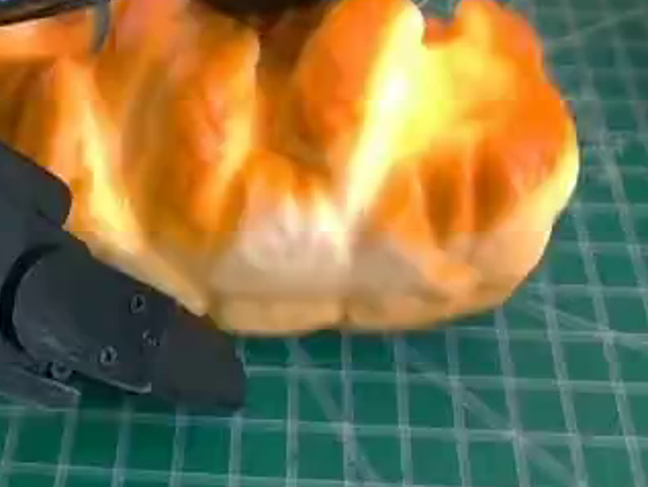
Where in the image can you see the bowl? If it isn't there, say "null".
null
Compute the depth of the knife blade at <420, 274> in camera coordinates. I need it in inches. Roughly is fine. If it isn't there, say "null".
null
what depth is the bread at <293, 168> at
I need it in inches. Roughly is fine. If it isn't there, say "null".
5 inches
